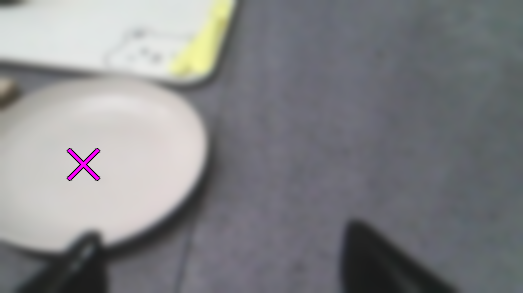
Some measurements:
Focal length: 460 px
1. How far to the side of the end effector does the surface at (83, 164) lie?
12.7 cm left
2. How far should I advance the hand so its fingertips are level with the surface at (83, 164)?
27.7 cm
